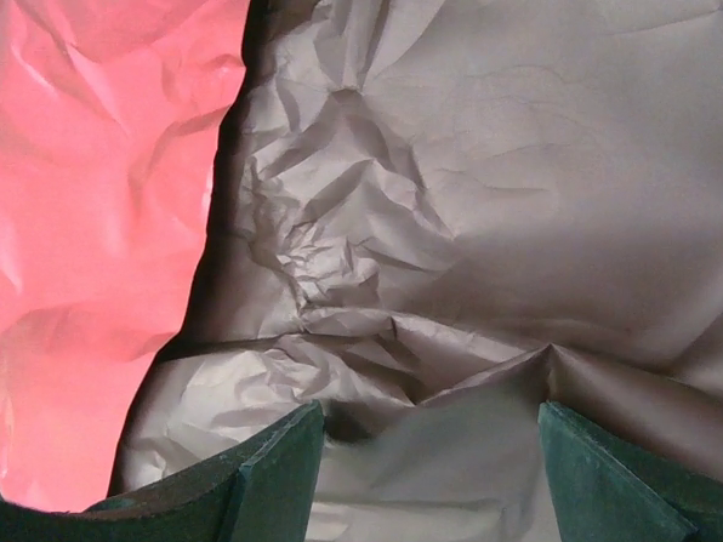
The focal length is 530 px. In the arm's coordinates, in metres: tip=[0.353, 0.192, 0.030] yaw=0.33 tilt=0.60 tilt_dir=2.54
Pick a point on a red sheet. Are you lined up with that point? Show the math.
Red sheet: at (77, 81)
Where the gripper would land if lowered straight down: (447, 394)
Error right in the image ≈ -0.137 m
Error up in the image ≈ 0.094 m
Image right, in the arm's axes = (cos(yaw), sin(yaw)) = (cos(0.33), sin(0.33)) = (0.946, 0.324)
Image up, in the arm's axes = (-sin(yaw), cos(yaw)) = (-0.324, 0.946)
Move = error right × image right + error up × image up = -0.137 × (0.946, 0.324) + 0.094 × (-0.324, 0.946) = (-0.160, 0.045) m
Target = tip + move = (0.353, 0.192) + (-0.160, 0.045) = (0.193, 0.237) m
Length of the move = √((-0.160)² + 0.045²) = 0.166 m
Lined up (within 0.02 m)? 0.166 ≥ 0.02, so no
